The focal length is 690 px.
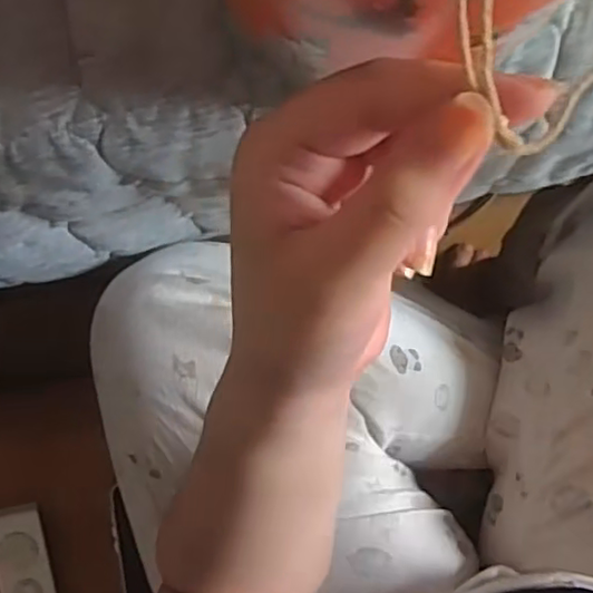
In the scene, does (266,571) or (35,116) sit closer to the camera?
(35,116)

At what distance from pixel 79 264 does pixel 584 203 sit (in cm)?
37.3

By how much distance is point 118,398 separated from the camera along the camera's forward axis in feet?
1.50

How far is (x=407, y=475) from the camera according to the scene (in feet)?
1.69

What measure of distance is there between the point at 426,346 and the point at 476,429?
0.282ft

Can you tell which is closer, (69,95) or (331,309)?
(331,309)

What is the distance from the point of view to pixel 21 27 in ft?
0.95

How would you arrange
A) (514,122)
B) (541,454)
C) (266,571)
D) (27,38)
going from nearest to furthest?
(514,122) → (27,38) → (266,571) → (541,454)

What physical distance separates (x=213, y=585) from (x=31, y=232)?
0.752ft

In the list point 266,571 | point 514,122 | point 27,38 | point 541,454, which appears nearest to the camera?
point 514,122

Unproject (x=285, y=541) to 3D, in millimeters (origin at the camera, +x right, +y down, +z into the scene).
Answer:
(-5, 119, 322)

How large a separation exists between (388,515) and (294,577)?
0.433 ft

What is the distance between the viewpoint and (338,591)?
17.61 inches

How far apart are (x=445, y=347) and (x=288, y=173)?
1.102 feet

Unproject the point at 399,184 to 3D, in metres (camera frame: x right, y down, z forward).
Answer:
(0.025, -0.026, 0.173)

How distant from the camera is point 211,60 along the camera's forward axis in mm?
293

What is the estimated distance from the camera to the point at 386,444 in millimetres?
502

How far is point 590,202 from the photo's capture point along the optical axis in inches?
21.40

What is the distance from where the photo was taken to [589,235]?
1.662 ft

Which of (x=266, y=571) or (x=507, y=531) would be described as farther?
(x=507, y=531)

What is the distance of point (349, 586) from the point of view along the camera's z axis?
45.1 centimetres

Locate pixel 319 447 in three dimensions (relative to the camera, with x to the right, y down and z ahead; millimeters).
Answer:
(9, 61, 272)

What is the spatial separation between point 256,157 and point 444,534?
1.291ft
